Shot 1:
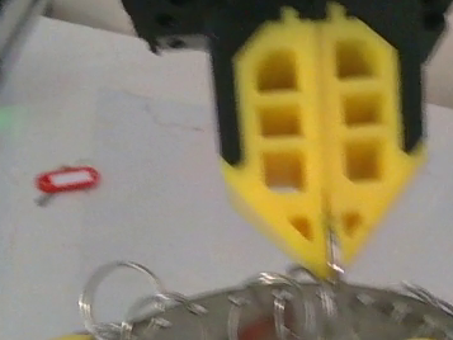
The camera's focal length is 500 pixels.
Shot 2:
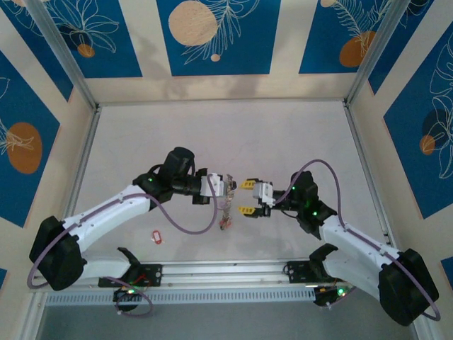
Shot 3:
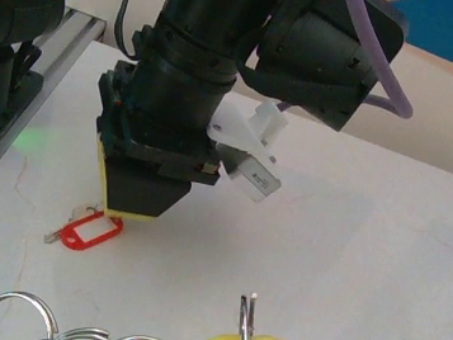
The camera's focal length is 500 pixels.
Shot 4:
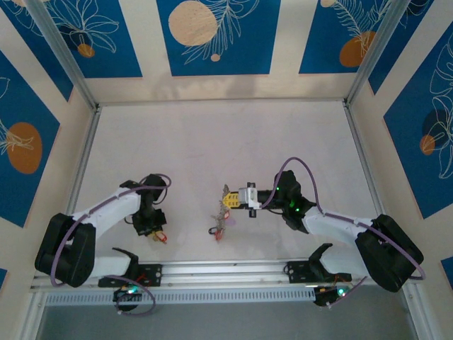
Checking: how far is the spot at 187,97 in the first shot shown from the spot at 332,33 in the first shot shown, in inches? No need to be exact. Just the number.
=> 18
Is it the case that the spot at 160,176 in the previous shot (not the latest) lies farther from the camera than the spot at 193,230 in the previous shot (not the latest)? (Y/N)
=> N.
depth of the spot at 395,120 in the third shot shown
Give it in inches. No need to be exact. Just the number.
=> 29
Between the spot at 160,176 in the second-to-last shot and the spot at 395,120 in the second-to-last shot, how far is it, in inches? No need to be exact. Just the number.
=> 21
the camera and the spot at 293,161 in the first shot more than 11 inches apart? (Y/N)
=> N.
